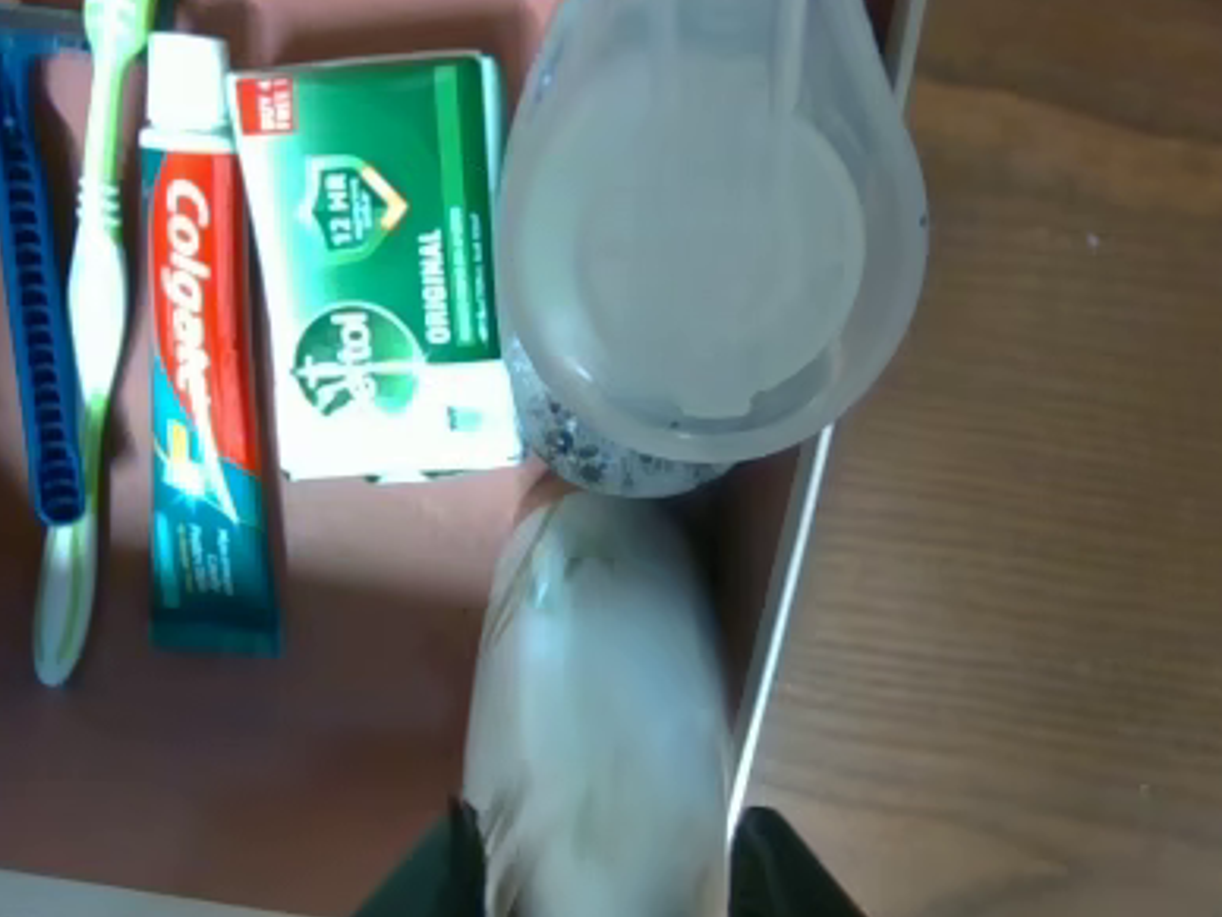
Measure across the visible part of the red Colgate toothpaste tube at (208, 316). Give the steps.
Real size ≈ 14.4 cm
Edges: (203, 38), (216, 649)
Size in pixels = √((216 − 203)² + (649 − 38)²) = 611 px
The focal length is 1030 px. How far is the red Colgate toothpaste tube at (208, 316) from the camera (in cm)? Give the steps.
Distance = focal length × real size / size in pixels = 1030 × 14.4 / 611 = 24.3 cm
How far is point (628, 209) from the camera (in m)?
0.116
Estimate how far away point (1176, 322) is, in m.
0.248
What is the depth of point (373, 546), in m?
0.261
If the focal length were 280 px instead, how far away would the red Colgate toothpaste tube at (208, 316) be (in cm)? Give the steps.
Distance = focal length × real size / size in pixels = 280 × 14.4 / 611 = 6.6 cm
